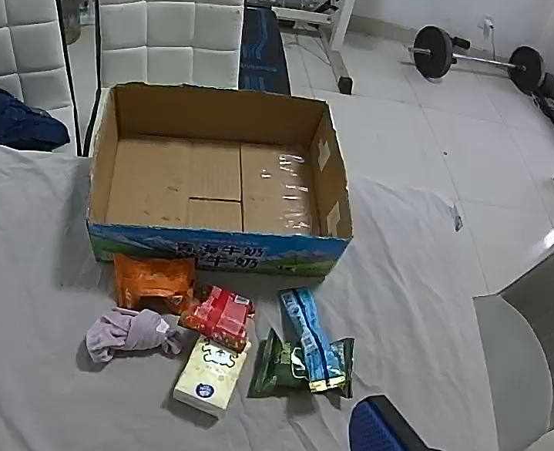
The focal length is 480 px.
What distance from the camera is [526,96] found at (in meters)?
2.56

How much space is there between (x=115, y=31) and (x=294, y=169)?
1.916ft

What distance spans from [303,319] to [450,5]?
2322mm

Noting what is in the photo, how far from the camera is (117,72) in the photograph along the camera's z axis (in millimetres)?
1071

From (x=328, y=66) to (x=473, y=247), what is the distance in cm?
106.5

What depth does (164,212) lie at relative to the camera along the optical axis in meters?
0.65

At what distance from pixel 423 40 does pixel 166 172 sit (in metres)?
2.01

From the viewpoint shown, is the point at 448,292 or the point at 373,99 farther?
the point at 373,99

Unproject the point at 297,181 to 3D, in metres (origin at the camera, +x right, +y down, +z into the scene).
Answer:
(0.032, -0.067, 0.730)

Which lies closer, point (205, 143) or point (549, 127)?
point (205, 143)

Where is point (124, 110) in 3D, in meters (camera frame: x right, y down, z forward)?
(-0.227, -0.180, 0.681)

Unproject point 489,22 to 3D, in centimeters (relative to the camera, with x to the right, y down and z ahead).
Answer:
(129.0, -114.2, 234.6)

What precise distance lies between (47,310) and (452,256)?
636 millimetres

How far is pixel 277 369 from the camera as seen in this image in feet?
1.84

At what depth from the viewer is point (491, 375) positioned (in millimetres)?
1025

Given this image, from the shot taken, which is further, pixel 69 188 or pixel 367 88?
pixel 367 88

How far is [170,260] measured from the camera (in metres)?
0.58

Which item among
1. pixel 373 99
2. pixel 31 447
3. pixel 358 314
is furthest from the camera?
pixel 373 99

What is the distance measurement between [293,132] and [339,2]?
152.0 centimetres

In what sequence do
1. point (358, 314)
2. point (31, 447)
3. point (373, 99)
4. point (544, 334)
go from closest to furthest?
point (31, 447), point (358, 314), point (544, 334), point (373, 99)

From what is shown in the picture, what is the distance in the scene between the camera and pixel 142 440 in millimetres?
510

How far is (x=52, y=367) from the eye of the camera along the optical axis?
1.720 feet

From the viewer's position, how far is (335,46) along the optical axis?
6.986ft
